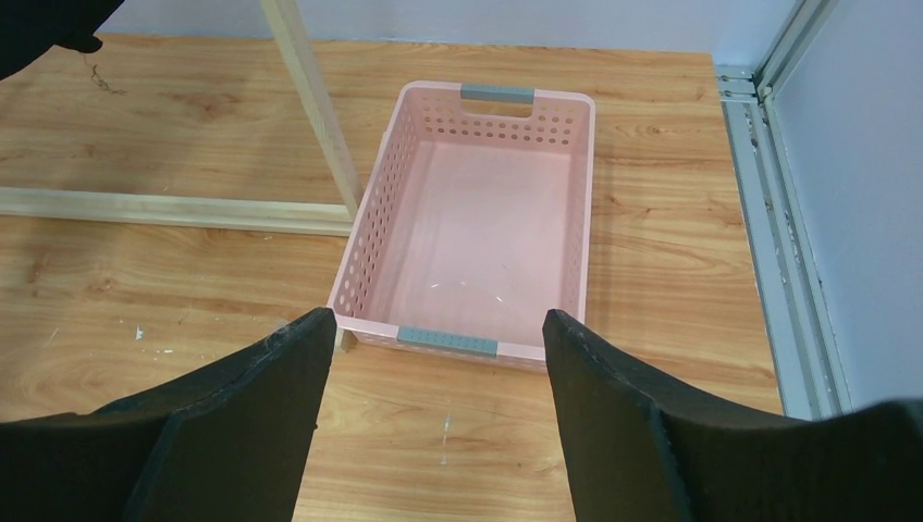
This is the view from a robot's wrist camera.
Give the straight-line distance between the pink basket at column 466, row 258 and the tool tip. 348mm
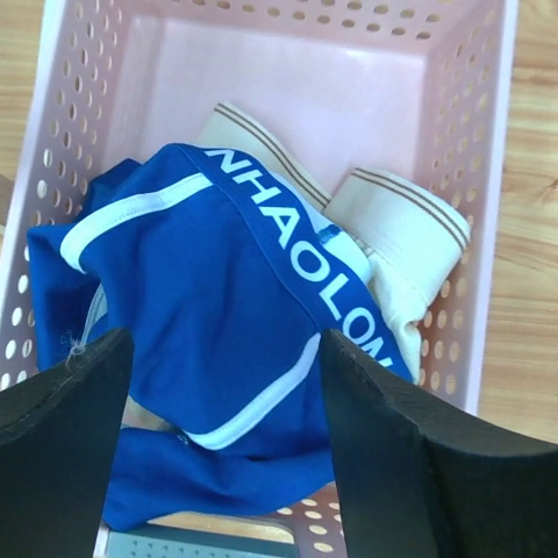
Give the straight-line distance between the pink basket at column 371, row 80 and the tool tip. 227mm
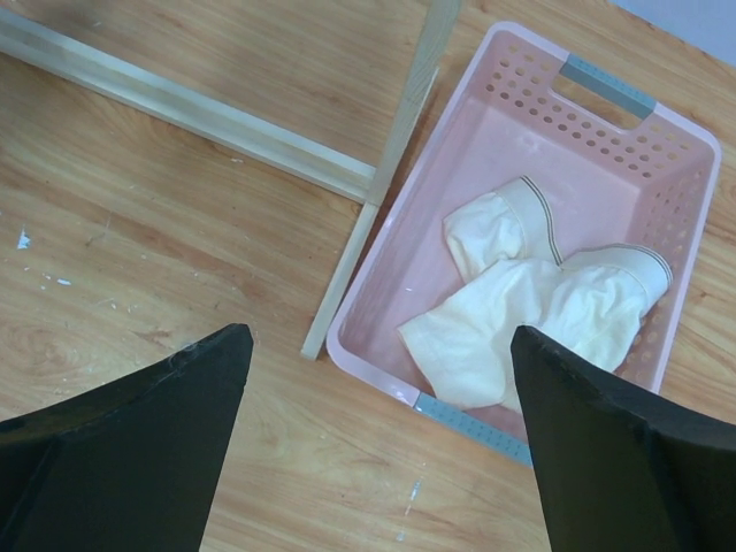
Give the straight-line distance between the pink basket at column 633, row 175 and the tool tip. 387mm
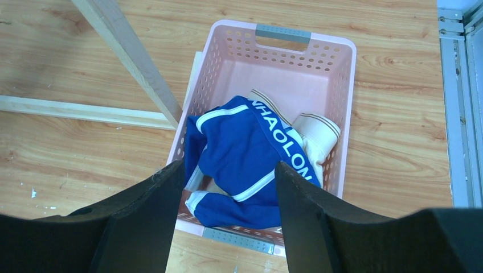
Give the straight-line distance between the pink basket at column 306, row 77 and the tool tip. 316mm
